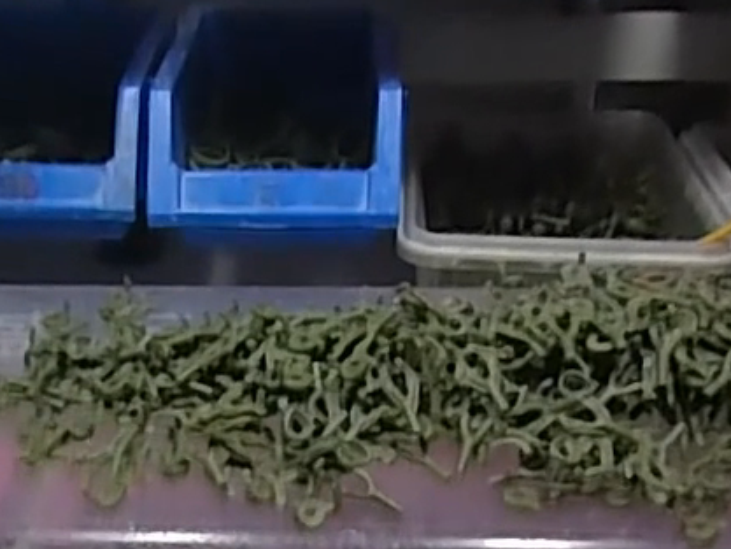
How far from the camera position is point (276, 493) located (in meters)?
0.359

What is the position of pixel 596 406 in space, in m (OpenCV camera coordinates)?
(0.083, 0.048, 0.375)

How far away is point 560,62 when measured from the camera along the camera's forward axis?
0.637m

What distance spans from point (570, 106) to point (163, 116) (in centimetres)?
27.2

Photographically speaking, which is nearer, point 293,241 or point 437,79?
point 437,79

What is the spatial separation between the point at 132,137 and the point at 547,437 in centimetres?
24.8

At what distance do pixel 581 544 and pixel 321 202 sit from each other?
0.697ft

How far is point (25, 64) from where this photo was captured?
621 mm

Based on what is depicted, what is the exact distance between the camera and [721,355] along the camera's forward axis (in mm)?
386

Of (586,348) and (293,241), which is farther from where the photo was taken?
(293,241)

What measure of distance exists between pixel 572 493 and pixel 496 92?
340mm

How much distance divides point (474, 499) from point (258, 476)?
0.254 ft

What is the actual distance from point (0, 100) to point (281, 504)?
0.378 metres

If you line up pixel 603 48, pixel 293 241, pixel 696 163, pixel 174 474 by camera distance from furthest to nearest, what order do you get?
pixel 293 241, pixel 603 48, pixel 696 163, pixel 174 474

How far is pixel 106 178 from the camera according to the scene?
488 mm

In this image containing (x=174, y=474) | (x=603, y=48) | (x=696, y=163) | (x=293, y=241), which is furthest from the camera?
(x=293, y=241)

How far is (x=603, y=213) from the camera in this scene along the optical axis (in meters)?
0.603

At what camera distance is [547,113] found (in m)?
0.649

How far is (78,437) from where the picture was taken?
1.255ft

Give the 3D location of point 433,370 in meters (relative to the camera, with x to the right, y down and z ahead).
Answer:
(0.025, 0.036, 0.386)

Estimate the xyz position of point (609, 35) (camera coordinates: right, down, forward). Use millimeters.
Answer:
(143, -140, 627)

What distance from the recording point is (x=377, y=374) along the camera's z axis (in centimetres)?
38.6
